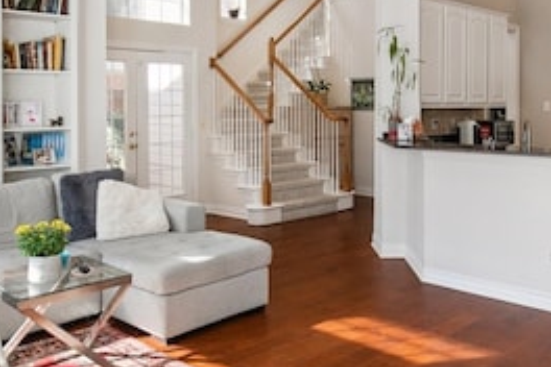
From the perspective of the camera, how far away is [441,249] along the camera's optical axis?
4808mm

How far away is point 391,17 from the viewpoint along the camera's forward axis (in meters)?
5.35

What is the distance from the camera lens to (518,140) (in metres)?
7.62

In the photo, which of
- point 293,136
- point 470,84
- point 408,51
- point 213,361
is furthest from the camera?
point 293,136

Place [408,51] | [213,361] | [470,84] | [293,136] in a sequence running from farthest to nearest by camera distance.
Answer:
[293,136] → [470,84] → [408,51] → [213,361]

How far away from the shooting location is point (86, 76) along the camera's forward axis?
5406 mm

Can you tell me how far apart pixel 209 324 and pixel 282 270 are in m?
1.37

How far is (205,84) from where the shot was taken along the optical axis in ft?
24.9

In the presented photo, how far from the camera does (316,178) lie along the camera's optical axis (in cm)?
805

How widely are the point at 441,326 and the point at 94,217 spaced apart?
96.9 inches

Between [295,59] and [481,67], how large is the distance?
277 centimetres

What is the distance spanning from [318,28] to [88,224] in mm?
5433

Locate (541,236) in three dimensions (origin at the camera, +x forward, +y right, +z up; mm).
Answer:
(4214, 1833, -353)

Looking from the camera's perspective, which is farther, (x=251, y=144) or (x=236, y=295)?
(x=251, y=144)

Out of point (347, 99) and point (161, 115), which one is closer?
point (161, 115)

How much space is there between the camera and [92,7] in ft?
17.6

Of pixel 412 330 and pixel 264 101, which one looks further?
pixel 264 101

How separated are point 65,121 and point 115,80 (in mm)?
1781

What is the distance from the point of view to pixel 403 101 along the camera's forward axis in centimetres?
545

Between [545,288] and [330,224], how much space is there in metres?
3.12

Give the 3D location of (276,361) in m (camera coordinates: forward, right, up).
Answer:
(3.52, 0.02, -0.95)

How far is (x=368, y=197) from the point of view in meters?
8.72

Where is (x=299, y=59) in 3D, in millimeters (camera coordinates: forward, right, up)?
(8695, 358, 1808)
